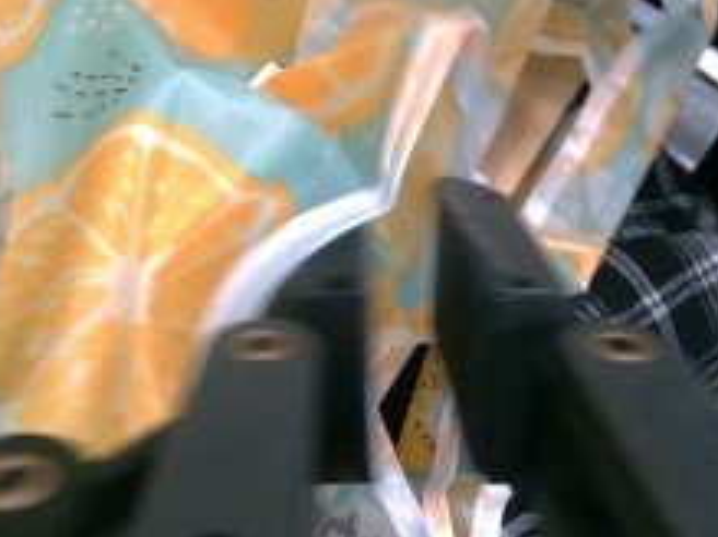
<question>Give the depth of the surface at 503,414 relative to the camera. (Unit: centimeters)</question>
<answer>8.8 centimeters</answer>
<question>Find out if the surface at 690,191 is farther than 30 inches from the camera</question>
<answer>No</answer>
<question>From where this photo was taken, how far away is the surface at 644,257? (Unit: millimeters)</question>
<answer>276 millimeters</answer>
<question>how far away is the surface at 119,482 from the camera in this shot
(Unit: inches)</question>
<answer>2.6 inches</answer>
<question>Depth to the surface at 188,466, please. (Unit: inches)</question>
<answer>2.4 inches</answer>
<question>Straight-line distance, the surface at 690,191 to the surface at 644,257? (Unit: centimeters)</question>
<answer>10.7 centimeters</answer>
